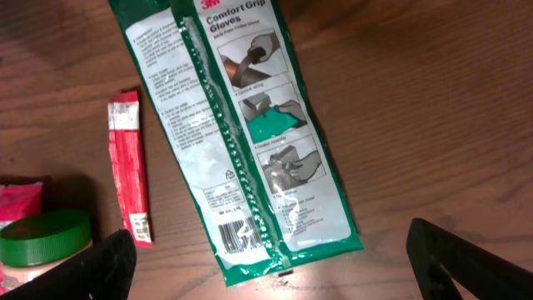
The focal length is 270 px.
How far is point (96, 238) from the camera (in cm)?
28.6
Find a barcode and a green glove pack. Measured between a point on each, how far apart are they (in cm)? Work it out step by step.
Barcode: at (239, 232), depth ≈ 25.3 cm
Green glove pack: at (210, 47), depth ≈ 22.5 cm
Difference in the image plane ≈ 16.5 cm
Depth difference = 25.3 − 22.5 = 2.8 cm
Total distance = √(difference in the image plane² + depth difference²) = √(16.5² + 2.8²) = 16.7 cm
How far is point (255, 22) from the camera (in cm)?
22.0
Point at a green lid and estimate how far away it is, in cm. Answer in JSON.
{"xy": [42, 238], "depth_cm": 22.6}
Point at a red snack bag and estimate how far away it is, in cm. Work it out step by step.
Position in the image: (122, 107)
Edges: (121, 94), (135, 242)
Size in pixels = √((135 − 121)² + (242 − 94)²) = 149 px
Physical size ≈ 14.7 cm
Distance = focal length × physical size ÷ size in pixels = 270 × 14.7 ÷ 149 = 26.6 cm
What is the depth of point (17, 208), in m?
0.260
